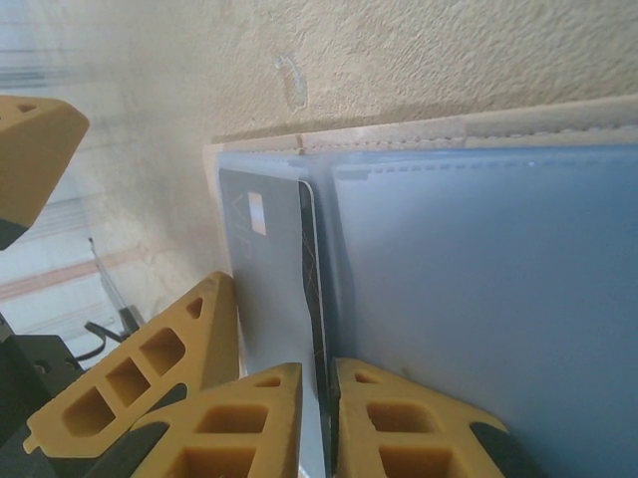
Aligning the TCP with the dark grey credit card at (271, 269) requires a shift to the left.
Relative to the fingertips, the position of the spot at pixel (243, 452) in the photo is lower.
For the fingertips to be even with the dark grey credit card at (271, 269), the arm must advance 2.5cm.
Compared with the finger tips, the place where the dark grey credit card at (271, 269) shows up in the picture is higher.
